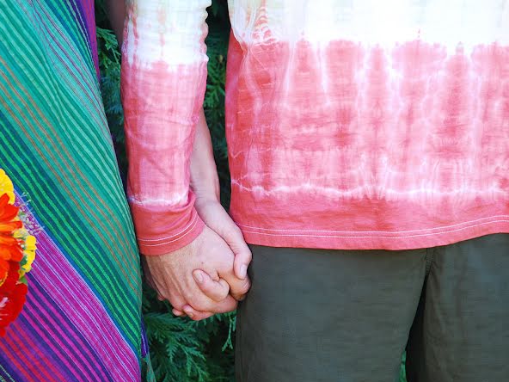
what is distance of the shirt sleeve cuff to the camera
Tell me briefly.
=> The depth at the shirt sleeve cuff is 1.35 metres.
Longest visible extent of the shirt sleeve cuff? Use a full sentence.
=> Lengthwise, the shirt sleeve cuff comes in at around 0.09 metres.
